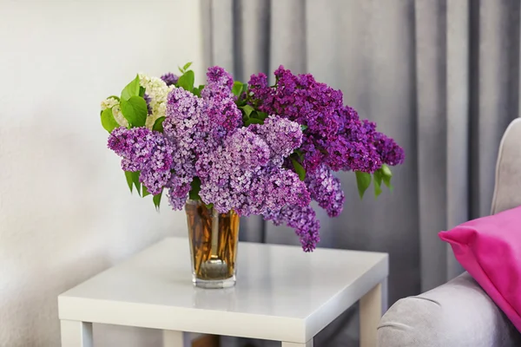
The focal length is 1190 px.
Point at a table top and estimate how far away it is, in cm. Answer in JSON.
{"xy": [233, 310], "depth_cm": 197.7}
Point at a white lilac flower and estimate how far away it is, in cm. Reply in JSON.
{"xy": [155, 97], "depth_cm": 199.7}
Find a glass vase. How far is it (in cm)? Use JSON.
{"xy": [212, 245], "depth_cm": 207.0}
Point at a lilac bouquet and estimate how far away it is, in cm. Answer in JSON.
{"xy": [247, 145], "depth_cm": 187.4}
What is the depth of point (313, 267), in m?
2.230
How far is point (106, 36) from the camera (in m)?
2.339
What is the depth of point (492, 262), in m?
1.900
